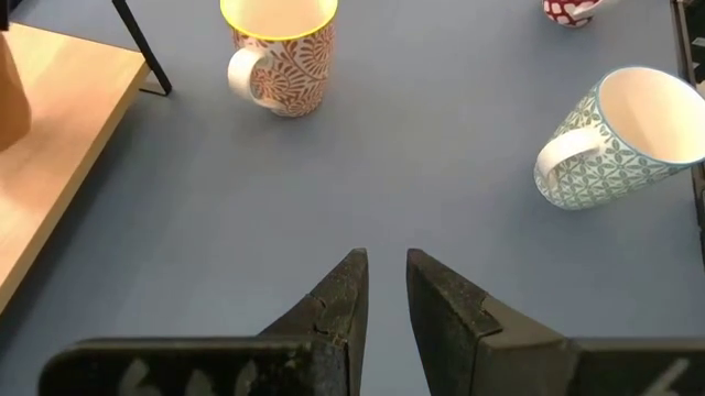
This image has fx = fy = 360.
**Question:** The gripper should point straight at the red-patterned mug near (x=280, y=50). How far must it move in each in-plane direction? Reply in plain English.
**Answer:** You'd go 6.5 centimeters left and 7.1 centimeters up.

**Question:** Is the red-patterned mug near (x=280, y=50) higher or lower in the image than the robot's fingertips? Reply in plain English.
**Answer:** In the image, the red-patterned mug near (x=280, y=50) appears higher than the robot's fingertips.

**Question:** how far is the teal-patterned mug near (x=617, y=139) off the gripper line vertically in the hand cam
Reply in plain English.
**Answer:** I'd say 1.4 centimeters up.

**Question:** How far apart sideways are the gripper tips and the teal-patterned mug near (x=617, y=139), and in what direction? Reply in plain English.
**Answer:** My estimate is 16.5 centimeters right.

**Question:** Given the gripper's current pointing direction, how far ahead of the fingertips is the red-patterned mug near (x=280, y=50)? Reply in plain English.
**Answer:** Roughly 18.4 centimeters.

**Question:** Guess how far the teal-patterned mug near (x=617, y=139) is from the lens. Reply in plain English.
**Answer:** I'd estimate 23.7 centimeters.

